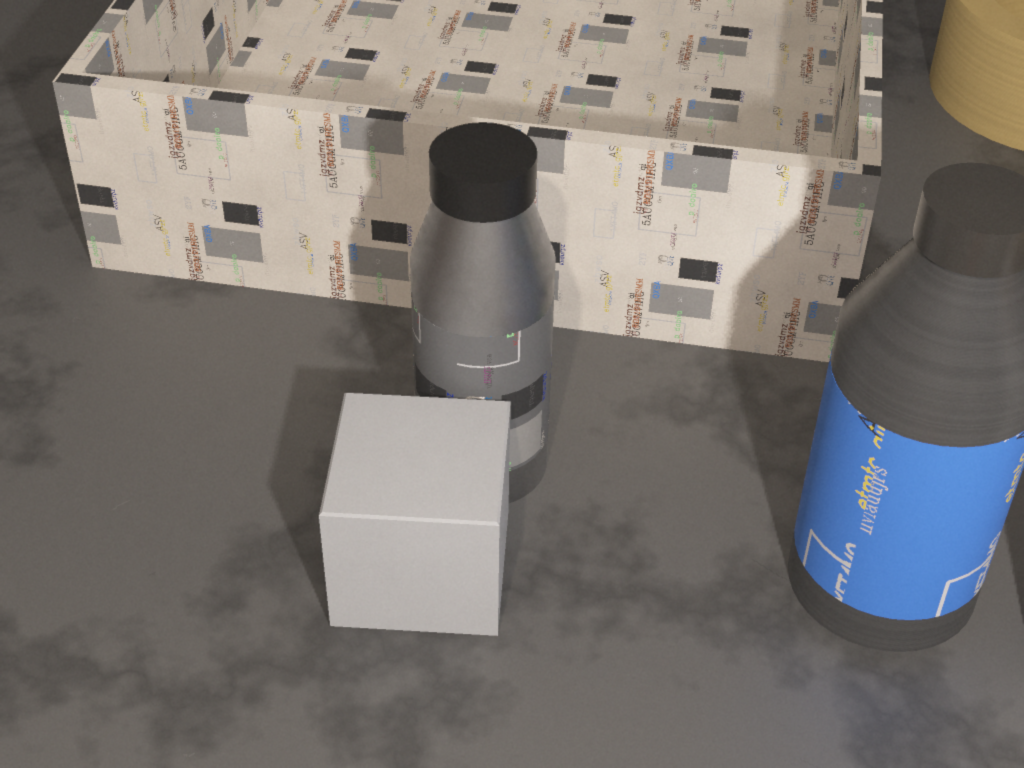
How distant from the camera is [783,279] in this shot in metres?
0.522

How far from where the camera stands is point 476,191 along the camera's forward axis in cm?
41.4

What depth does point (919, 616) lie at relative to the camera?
43.9cm

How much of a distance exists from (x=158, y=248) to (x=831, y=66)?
312 mm

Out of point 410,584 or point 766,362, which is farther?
point 766,362

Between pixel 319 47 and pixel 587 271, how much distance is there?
22.2 centimetres

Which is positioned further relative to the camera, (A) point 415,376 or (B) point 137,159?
(B) point 137,159

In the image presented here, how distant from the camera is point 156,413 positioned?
519 millimetres

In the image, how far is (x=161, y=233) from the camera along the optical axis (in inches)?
22.01

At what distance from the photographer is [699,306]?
537 millimetres

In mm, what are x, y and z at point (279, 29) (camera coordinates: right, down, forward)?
(-106, -162, 701)

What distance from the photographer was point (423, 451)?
43.8cm

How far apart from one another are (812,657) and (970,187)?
5.84 inches

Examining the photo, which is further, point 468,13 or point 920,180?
point 468,13

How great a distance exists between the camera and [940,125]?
2.153 feet

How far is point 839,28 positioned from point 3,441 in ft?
1.336

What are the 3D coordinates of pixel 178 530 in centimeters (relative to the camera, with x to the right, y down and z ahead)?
(-10.4, 4.6, 48.0)
